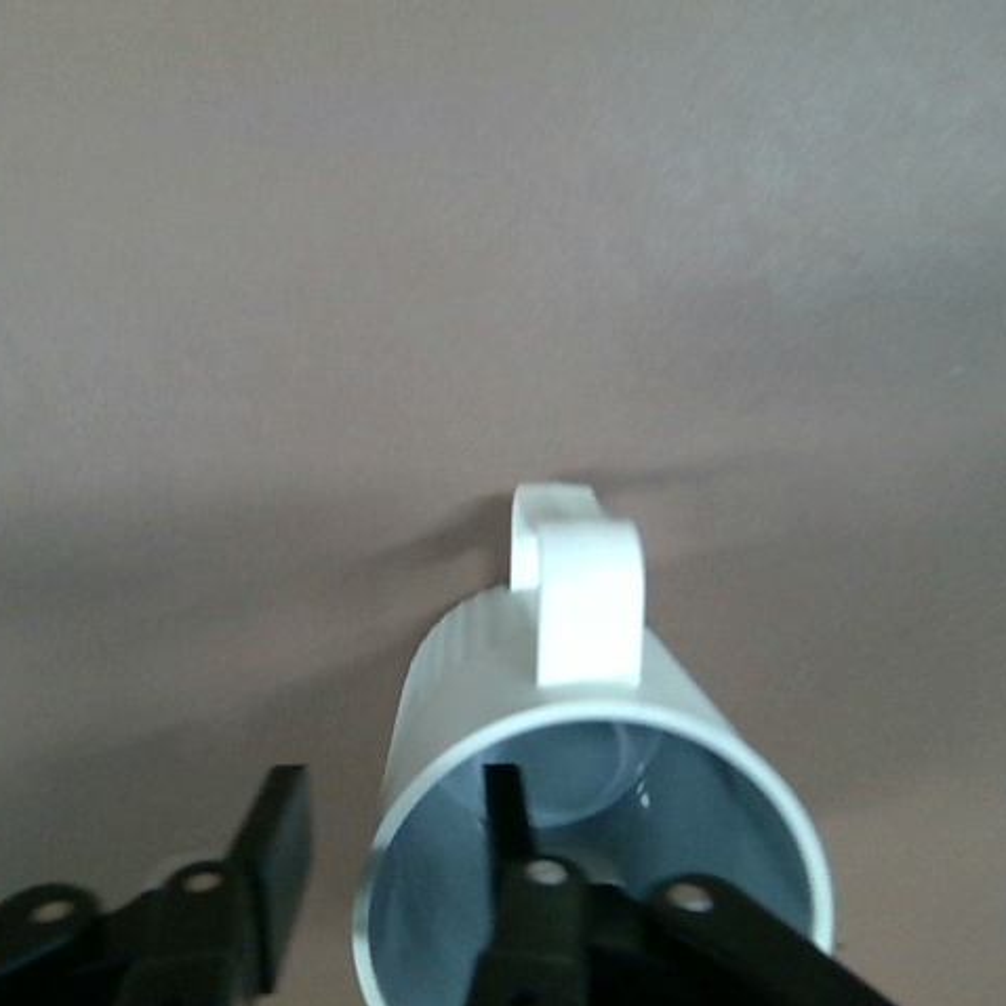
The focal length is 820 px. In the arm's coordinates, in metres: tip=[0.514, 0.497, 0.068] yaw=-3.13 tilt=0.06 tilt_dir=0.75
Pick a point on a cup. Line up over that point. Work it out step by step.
Cup: pixel (592, 737)
Spot straight below the gripper: (395, 804)
Error right in the picture ≈ 0.047 m
Error up in the picture ≈ -0.008 m, after correcting for the viewing angle (in raw pixels, the point is above the landing spot)
Picture right, in the arm's axes = (cos(yaw), sin(yaw)) = (cos(-3.13), sin(-3.13)) = (-1.000, -0.012)
Picture up, in the arm's axes = (-sin(yaw), cos(yaw)) = (0.012, -1.000)
Move = error right × picture right + error up × picture up = 0.047 × (-1.000, -0.012) + (-0.008) × (0.012, -1.000) = (-0.047, 0.007) m
New position = tip + move = (0.514, 0.497) + (-0.047, 0.007) = (0.467, 0.504) m
Length of the move = √((-0.047)² + 0.007²) = 0.048 m
Lined up before the move (within 0.02 m)? 0.048 ≥ 0.02, so no
